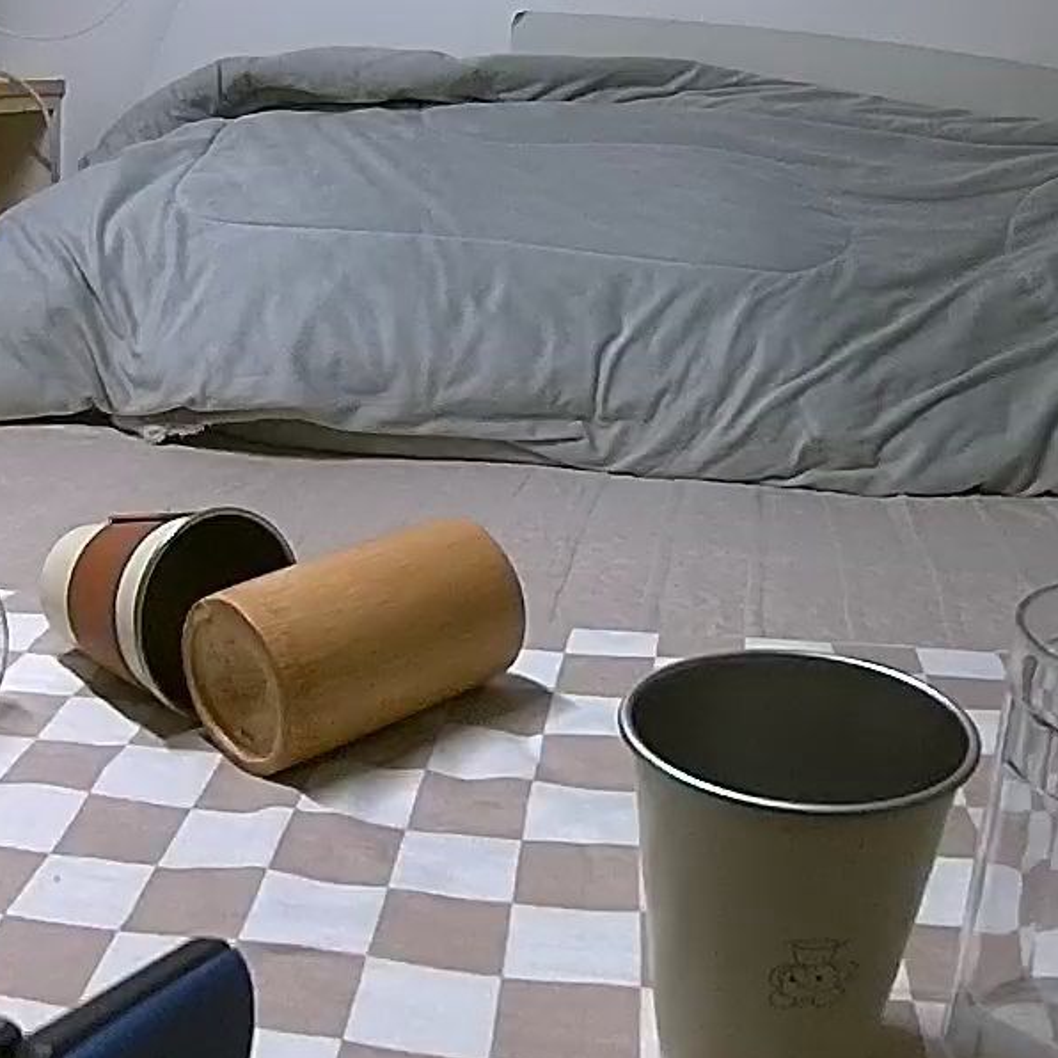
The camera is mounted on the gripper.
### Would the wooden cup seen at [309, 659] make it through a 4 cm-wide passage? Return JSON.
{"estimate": false}

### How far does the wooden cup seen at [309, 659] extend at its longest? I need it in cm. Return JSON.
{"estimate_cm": 13}

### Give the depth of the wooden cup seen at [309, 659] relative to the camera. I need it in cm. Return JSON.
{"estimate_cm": 44}

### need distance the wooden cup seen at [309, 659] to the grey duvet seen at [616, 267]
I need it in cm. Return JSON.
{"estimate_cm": 77}

